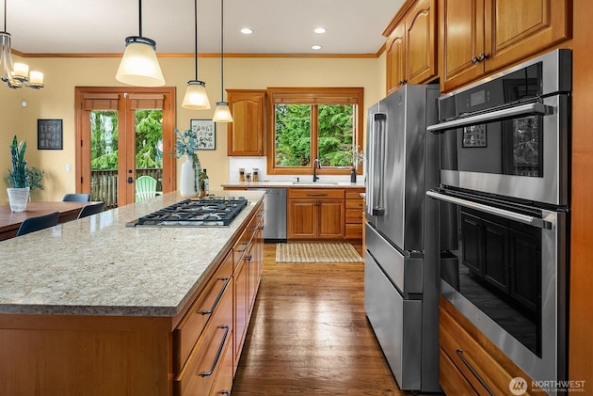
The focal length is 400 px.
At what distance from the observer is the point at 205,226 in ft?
6.52

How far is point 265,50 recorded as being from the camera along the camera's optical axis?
6.19m

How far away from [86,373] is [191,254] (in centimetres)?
53

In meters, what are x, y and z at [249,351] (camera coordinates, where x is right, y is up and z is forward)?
(-0.29, -0.96, 2.51)

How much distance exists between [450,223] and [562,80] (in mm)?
790

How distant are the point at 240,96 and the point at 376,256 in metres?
4.33

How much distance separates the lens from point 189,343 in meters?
1.04

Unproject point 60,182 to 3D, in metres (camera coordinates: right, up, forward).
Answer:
(-3.82, 0.26, 6.53)

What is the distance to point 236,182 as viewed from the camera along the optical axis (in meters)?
6.50

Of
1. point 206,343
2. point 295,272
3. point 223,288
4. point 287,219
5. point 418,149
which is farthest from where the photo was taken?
point 287,219

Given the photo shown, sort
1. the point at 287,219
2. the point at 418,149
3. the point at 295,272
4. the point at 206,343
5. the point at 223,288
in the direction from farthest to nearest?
the point at 287,219, the point at 295,272, the point at 418,149, the point at 223,288, the point at 206,343

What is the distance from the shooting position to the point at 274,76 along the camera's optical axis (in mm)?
6460

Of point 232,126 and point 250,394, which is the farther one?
point 232,126

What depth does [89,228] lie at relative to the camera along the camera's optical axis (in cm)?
196

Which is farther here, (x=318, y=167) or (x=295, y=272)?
(x=318, y=167)

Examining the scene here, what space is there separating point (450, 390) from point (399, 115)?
4.29ft

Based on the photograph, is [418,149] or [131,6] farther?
[131,6]

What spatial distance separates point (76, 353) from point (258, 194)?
3089mm

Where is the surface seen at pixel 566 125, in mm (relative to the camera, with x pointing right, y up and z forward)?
(682, 183, 1024)

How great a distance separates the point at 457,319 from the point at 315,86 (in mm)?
5311

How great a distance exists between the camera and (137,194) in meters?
6.62

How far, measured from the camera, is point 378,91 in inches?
250

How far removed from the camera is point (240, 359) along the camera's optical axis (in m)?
2.39
